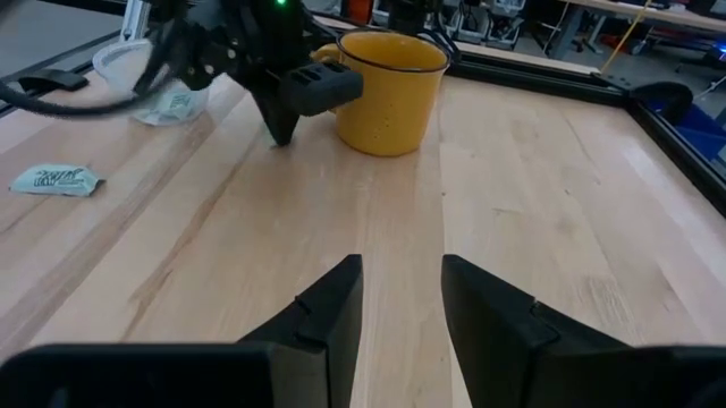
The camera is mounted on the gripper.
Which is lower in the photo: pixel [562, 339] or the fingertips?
Pixel [562, 339]
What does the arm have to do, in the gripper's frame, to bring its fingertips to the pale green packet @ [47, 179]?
25.6 cm left, 2.3 cm down and 17.6 cm forward
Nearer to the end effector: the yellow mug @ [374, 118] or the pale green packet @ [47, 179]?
The yellow mug
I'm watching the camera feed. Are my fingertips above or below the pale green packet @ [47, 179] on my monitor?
Below
